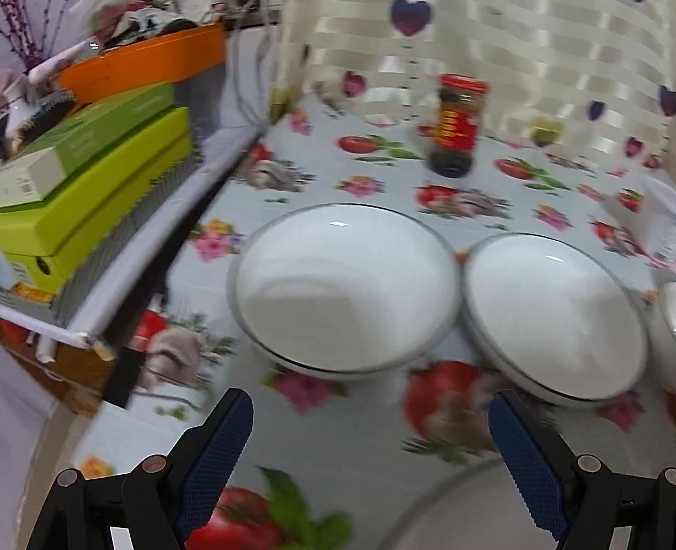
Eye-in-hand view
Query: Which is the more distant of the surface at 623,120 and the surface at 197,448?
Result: surface at 623,120
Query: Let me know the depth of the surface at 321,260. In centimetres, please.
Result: 29.3
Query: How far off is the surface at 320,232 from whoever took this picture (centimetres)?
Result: 30.0
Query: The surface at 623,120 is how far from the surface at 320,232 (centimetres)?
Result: 59.9
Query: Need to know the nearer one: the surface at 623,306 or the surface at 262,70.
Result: surface at 623,306
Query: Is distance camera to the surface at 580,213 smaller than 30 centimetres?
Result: no
